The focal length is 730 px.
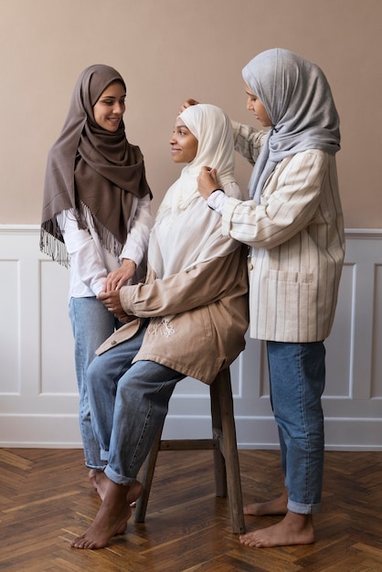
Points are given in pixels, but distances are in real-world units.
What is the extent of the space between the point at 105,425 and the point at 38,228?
42.3 inches

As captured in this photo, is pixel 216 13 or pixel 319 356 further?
pixel 216 13

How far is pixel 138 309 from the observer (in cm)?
230

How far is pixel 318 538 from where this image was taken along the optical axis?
7.73ft

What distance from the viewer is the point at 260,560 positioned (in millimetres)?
2195

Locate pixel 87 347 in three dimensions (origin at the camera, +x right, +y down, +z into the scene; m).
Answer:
(-0.36, 0.22, 2.57)

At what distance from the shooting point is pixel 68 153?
2.59 meters

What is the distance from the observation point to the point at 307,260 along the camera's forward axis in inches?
85.9

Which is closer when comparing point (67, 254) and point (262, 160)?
point (262, 160)

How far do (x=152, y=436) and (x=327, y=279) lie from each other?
72cm

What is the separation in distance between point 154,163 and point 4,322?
97 cm

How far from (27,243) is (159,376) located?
4.07ft

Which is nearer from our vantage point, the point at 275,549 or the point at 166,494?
the point at 275,549

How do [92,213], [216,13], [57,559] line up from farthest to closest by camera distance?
[216,13] → [92,213] → [57,559]

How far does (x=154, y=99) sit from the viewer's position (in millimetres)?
3150

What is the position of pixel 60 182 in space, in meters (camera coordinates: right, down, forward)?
(-0.46, -0.37, 2.59)

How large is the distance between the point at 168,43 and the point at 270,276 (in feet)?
4.62

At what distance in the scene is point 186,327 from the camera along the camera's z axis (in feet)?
7.39

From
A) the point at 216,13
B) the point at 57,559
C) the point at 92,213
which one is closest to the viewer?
the point at 57,559

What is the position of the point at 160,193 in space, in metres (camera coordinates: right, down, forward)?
(-0.13, -0.41, 3.21)

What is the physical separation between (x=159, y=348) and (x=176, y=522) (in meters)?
0.65

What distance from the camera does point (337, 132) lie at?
2.18m

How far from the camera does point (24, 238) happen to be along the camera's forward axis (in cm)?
319
